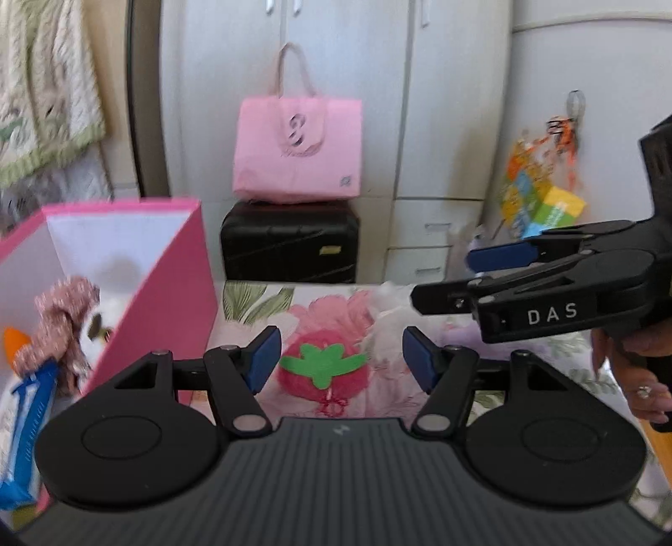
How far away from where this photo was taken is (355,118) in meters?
0.73

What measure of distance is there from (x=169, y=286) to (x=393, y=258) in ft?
3.21

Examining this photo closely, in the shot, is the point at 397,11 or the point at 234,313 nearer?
the point at 234,313

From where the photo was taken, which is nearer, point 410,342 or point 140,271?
point 410,342

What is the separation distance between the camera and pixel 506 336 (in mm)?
114

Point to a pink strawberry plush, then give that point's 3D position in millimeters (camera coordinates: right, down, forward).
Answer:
(321, 366), at (-11, 72, 202)

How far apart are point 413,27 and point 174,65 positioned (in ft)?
2.21

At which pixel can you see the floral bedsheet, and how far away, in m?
[261, 303], 0.299 m

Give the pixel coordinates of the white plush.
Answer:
(391, 319)

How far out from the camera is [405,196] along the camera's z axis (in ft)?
3.20

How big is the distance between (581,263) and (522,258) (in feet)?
0.26

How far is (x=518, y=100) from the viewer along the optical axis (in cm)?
77.6

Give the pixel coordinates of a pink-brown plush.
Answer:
(63, 319)

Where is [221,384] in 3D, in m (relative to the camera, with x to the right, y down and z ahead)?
(-0.032, 0.034, 0.076)

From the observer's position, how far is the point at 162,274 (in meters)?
0.16

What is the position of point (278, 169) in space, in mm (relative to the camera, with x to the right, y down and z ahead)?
(-148, -217, 733)

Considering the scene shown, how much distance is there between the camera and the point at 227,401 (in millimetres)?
68

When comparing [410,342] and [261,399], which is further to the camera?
[261,399]

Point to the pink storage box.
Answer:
[168, 294]

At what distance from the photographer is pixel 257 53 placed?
683 millimetres

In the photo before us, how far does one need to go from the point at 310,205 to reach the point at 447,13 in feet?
2.33

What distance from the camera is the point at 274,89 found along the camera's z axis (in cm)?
74.6
